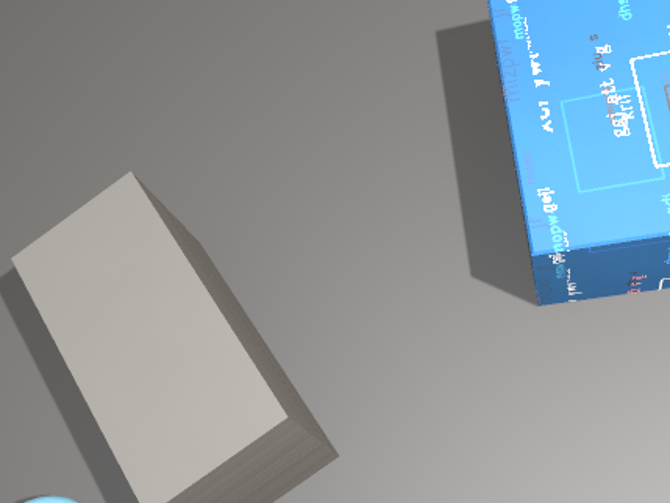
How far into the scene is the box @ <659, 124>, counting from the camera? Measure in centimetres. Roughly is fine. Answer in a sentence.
In this image, the depth of the box @ <659, 124> is roughly 28 cm.
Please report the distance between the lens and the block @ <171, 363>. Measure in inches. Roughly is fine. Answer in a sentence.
The range from the camera to the block @ <171, 363> is 11 in.
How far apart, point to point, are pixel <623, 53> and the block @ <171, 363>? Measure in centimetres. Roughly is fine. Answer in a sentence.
In the real scene, pixel <623, 53> and the block @ <171, 363> are separated by 16 cm, point to point.
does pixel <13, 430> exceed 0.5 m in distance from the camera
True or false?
False
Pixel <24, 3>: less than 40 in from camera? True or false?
True
